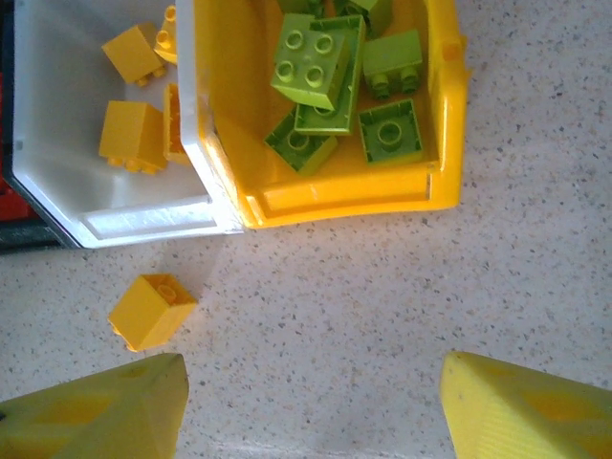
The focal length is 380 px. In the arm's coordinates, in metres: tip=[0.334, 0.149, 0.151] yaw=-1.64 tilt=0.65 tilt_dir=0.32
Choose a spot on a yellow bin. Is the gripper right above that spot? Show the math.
Yellow bin: pixel (335, 196)
Where the gripper would land: (375, 320)
Gap right in the image ≈ -0.015 m
Gap up in the image ≈ 0.068 m
Image right, in the arm's axes = (cos(yaw), sin(yaw)) = (cos(-1.64), sin(-1.64)) = (-0.069, -0.998)
Image up, in the arm's axes = (-sin(yaw), cos(yaw)) = (0.998, -0.069)
Move = gap right × image right + gap up × image up = -0.015 × (-0.069, -0.998) + 0.068 × (0.998, -0.069) = (0.069, 0.010) m
Target = tip + move = (0.334, 0.149) + (0.069, 0.010) = (0.403, 0.159) m
Distance to move = √(0.069² + 0.010²) = 0.070 m
Lined up (within 0.02 m)? 0.070 ≥ 0.02, so no
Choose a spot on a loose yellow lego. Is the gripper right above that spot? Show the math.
Loose yellow lego: pixel (151, 310)
Where the gripper would land: (375, 320)
Gap right in the image ≈ -0.135 m
Gap up in the image ≈ 0.006 m
Image right, in the arm's axes = (cos(yaw), sin(yaw)) = (cos(-1.64), sin(-1.64)) = (-0.069, -0.998)
Image up, in the arm's axes = (-sin(yaw), cos(yaw)) = (0.998, -0.069)
Move = gap right × image right + gap up × image up = -0.135 × (-0.069, -0.998) + 0.006 × (0.998, -0.069) = (0.015, 0.134) m
Target = tip + move = (0.334, 0.149) + (0.015, 0.134) = (0.349, 0.283) m
Distance to move = √(0.015² + 0.134²) = 0.135 m
Lined up (within 0.02 m)? 0.135 ≥ 0.02, so no
